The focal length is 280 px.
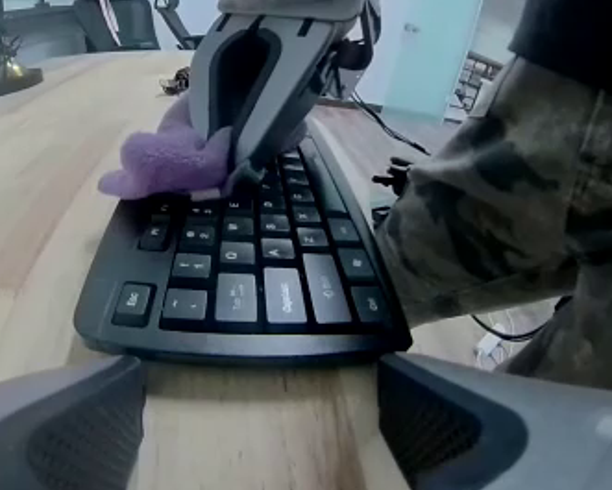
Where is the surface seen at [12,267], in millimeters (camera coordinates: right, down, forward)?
(-157, 15, 103)

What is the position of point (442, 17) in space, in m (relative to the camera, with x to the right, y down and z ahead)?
(1.521, -2.349, 2.296)

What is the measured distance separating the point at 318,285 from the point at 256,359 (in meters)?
0.042

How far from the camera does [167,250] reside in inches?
4.44

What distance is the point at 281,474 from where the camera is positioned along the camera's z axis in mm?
81

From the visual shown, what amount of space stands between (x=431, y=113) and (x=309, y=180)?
349.0 centimetres

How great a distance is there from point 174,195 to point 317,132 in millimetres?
165

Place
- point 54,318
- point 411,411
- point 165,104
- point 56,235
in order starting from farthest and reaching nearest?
point 165,104 > point 56,235 > point 54,318 > point 411,411

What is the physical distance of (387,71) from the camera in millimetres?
2651

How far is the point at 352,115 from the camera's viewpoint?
2715 mm

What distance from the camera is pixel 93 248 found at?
128mm

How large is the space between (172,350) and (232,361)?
0.021m

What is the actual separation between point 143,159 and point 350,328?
4.58 inches

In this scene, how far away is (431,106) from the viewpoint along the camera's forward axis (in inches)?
114.81

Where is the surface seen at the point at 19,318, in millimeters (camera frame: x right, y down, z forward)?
(-130, 37, 88)

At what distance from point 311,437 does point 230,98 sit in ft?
0.614

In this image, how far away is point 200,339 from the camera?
0.091 metres

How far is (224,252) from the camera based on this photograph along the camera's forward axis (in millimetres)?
120

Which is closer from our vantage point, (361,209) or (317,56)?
(317,56)

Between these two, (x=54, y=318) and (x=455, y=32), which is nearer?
(x=54, y=318)

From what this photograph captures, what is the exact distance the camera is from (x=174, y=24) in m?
1.441

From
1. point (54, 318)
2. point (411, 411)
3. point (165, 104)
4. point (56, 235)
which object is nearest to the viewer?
point (411, 411)

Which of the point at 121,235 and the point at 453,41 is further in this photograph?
the point at 453,41
